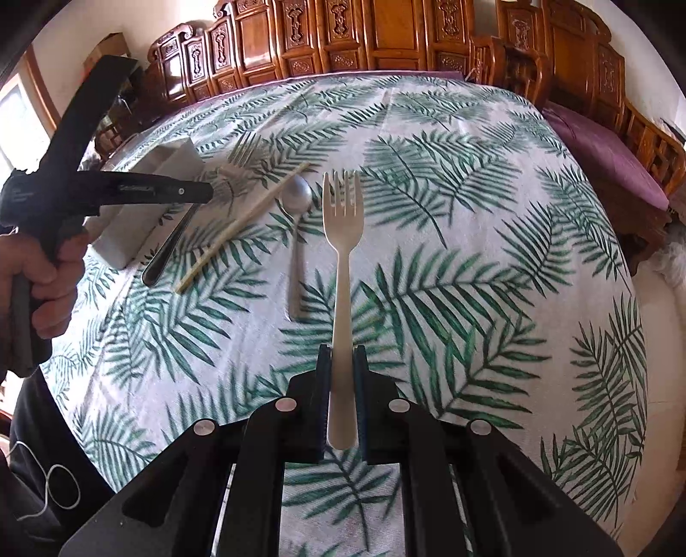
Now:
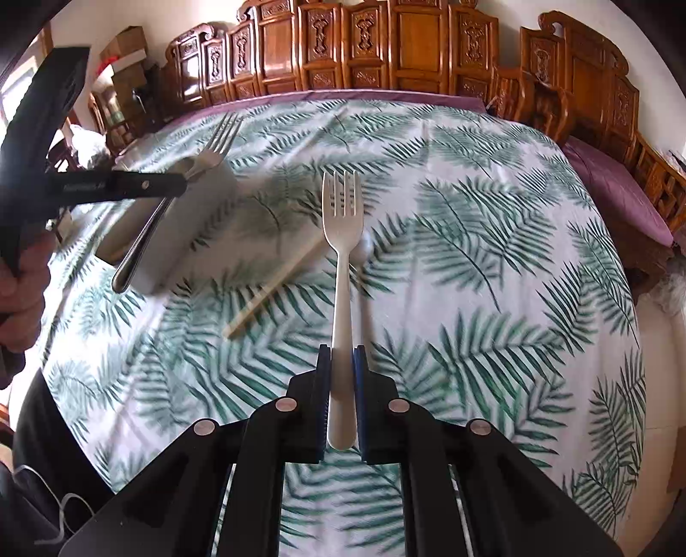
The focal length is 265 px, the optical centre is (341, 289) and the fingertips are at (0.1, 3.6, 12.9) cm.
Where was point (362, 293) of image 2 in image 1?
[298, 239]
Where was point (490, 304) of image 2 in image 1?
[435, 241]
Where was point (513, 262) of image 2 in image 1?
[466, 201]
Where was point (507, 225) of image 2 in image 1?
[462, 169]
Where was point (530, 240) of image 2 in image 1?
[488, 182]
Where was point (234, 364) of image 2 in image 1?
[181, 316]
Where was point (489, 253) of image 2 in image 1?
[438, 194]
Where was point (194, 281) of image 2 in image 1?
[158, 250]
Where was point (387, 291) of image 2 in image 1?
[322, 235]
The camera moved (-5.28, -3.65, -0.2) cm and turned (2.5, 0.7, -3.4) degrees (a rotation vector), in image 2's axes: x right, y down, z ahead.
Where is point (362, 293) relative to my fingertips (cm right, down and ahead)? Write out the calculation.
In image 1: (298, 239)
Lens distortion: small
With the camera's turn undone = (298, 239) rotated by (-2.5, -0.7, 3.4) degrees = (298, 248)
Disparity in x = 298 − 362 = -64 px
Pixels from centre = 298 − 341 = -43 px
Depth = (focal length × move right − pixels from centre × move ahead) ÷ disparity = (265 × (-5.28) − (-43) × (-0.2)) ÷ (-64) = (-1399.2 − 8.6) ÷ (-64) = -1407.8 ÷ (-64) = 22.0 cm
Right of the camera = (x − centre x) × depth ÷ focal length = (362 − 341) × 22.0 ÷ 265 = 1.7 cm
Down from the camera = (y − centre y) × depth ÷ focal length = (293 − 289) × 22.0 ÷ 265 = 0.3 cm
Offset = (right, down, depth) − fingertips = (1.7, 0.3, 22.0) − (0.1, 3.6, 12.9) = (1.6, -3.3, 9.1) cm
Between the fingers? no
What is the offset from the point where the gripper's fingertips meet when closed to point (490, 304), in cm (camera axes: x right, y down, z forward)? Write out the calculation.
In image 1: (435, 241)
Lens distortion: too large to triangulate
Depth by eye ≈ 19.6 cm
Right of the camera ≈ 12.4 cm
Down from the camera ≈ 1.3 cm
Offset = (right, down, depth) − fingertips = (12.4, 1.3, 19.6) − (0.1, 3.6, 12.9) = (12.3, -2.3, 6.7) cm
Between the fingers? no
